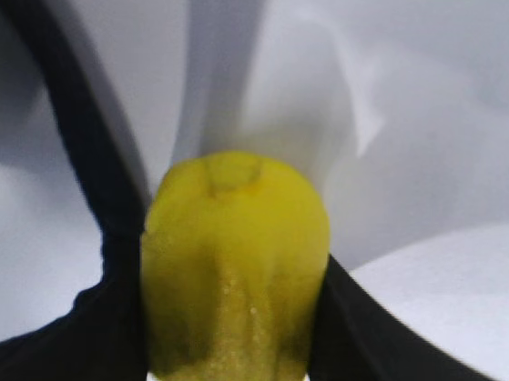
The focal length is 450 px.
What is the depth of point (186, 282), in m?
0.087
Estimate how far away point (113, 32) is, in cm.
11.3
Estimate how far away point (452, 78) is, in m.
0.089
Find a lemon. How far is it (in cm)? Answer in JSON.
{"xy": [236, 234], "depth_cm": 8.5}
